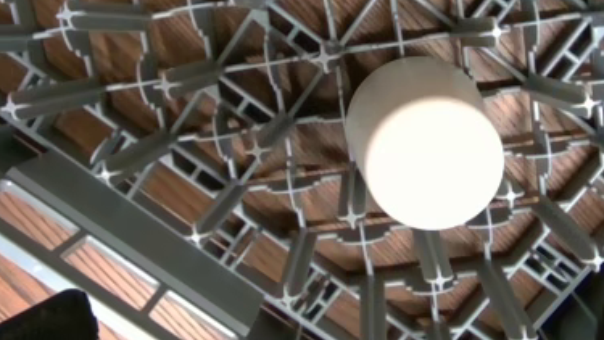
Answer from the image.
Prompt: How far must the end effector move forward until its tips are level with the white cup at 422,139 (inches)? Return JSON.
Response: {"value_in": 4.6}

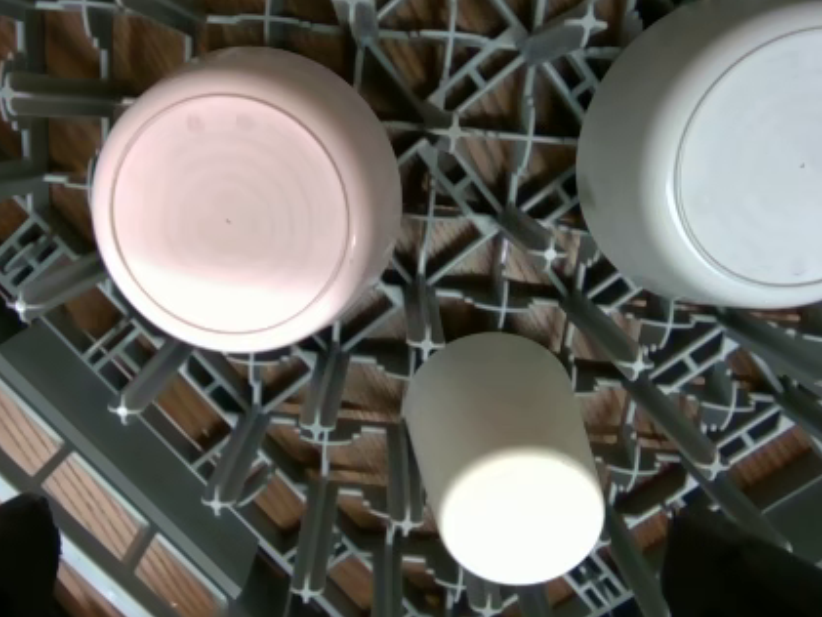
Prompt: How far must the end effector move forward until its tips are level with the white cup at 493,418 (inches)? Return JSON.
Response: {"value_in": 4.5}

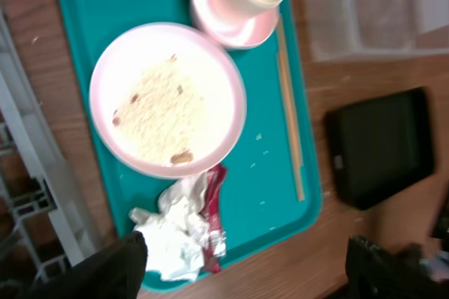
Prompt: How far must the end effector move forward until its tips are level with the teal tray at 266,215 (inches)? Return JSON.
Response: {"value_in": 10.2}

